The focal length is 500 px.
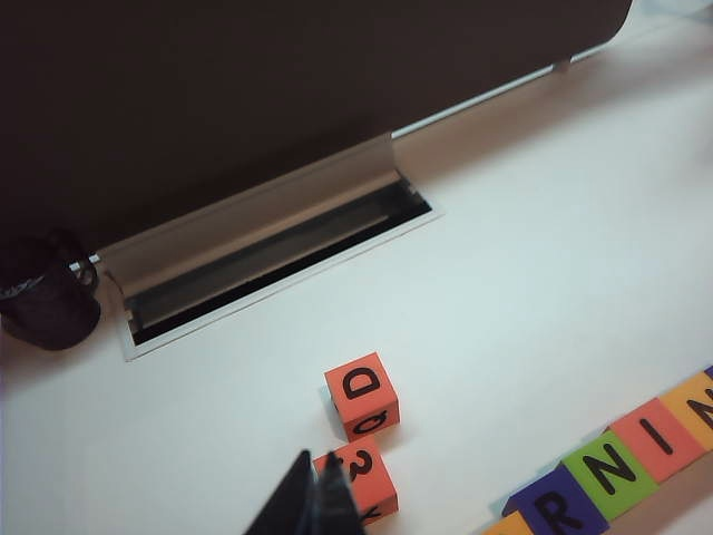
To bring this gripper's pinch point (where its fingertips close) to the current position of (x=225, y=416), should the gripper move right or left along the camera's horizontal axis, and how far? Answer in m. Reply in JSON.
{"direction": "left", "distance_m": 0.125}

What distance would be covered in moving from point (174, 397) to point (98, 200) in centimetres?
22.1

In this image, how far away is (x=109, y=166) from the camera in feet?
1.683

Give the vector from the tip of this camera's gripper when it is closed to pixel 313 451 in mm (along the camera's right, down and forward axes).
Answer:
(-38, 127, 363)

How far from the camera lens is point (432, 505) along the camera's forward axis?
16.66 inches

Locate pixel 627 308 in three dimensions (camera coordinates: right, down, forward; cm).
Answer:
(26.6, 4.0, 51.7)

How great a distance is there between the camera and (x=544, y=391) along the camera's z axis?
0.473 meters

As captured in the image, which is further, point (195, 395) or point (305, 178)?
point (305, 178)

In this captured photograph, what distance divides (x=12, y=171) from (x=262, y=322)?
272 millimetres

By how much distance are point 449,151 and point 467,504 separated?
436 mm

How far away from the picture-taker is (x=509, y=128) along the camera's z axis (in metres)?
0.691

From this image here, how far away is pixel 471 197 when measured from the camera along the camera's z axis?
24.55 inches

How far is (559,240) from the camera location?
0.575m

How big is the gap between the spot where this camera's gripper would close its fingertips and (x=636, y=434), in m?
0.382

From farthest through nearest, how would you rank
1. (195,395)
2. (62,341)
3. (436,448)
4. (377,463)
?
(62,341) > (195,395) > (436,448) > (377,463)

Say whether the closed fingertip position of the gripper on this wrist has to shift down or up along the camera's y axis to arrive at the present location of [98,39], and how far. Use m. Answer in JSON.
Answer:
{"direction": "up", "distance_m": 0.231}

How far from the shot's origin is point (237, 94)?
1.719 feet

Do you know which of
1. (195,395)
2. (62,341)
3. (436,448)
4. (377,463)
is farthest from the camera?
(62,341)

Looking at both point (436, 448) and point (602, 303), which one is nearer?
point (436, 448)

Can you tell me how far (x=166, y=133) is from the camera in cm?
51.7

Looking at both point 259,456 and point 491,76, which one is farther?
point 491,76

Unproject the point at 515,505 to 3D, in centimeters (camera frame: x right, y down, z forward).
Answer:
(10.9, 17.2, 37.1)

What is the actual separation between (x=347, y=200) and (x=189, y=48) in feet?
0.819

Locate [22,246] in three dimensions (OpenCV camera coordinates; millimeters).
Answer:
(-337, -22, 499)

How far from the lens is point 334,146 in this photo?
0.636m

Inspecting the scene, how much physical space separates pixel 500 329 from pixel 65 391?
44.7 centimetres

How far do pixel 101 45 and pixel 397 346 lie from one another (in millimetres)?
380
